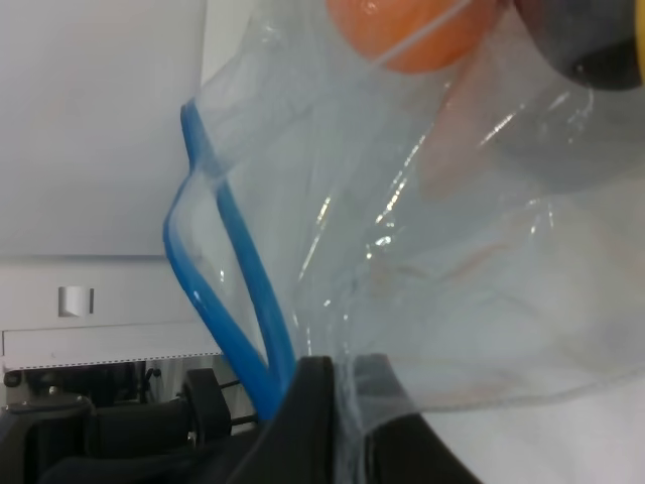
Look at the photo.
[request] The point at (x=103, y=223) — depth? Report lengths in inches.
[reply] about 40.2 in
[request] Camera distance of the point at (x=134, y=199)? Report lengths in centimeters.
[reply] about 101.1 cm
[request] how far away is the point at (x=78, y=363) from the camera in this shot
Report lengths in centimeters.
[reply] about 180.7 cm
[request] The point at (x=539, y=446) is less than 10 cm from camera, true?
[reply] nope
